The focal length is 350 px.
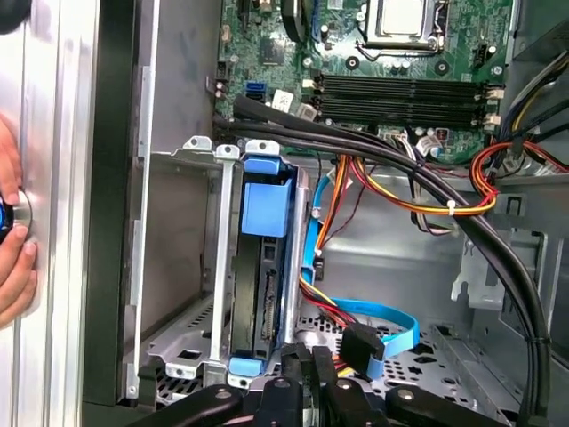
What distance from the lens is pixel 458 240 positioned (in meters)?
0.321

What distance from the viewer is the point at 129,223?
17.8 cm

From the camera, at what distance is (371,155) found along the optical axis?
0.250 meters

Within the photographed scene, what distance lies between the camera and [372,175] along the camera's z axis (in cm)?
32.4

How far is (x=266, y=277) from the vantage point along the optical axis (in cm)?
18.9

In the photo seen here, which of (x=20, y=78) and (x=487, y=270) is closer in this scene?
(x=487, y=270)

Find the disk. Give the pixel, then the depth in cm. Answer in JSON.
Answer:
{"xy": [266, 266], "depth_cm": 18.7}

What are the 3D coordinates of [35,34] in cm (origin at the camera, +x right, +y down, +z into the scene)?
(-26.3, -19.3, 36.7)

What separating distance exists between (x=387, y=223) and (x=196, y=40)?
0.229m

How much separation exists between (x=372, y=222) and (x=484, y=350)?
0.140 meters

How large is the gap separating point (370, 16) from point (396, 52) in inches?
1.50

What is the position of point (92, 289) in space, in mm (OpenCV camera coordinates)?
(-98, 37, 178)

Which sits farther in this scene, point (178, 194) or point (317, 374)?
point (178, 194)

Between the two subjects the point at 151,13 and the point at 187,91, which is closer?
the point at 151,13

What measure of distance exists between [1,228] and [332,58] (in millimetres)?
366

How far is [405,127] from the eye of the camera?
29.3 cm

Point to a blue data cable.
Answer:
(407, 338)

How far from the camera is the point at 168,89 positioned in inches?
9.68

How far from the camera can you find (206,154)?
0.642 ft
